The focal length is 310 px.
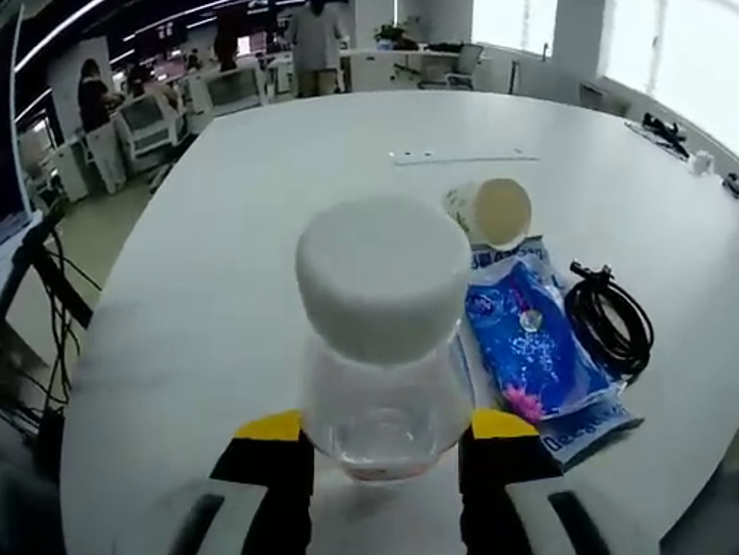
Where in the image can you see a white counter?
(275, 162)

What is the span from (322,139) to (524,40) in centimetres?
372.0

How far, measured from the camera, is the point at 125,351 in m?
0.235

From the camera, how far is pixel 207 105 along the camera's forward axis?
1.761m

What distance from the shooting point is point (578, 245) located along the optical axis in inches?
12.48

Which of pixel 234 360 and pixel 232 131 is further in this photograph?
pixel 232 131

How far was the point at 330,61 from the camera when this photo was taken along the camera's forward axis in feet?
7.268

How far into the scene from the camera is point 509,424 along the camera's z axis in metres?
0.086

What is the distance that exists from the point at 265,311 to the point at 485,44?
460.4 cm

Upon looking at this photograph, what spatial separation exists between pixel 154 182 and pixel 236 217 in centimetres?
262.4

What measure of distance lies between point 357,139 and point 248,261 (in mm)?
358

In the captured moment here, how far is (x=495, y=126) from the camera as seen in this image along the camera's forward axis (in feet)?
2.057

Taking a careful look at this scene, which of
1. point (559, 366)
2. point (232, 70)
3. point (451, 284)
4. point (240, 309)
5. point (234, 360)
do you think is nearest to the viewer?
point (451, 284)

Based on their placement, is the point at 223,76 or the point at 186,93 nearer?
the point at 223,76

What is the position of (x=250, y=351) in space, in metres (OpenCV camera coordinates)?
(-0.100, 0.062, 0.239)

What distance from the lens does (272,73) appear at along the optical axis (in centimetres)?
241.5

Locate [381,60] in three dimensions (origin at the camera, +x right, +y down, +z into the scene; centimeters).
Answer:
(9.6, -220.2, 256.6)

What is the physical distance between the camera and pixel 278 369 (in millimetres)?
228
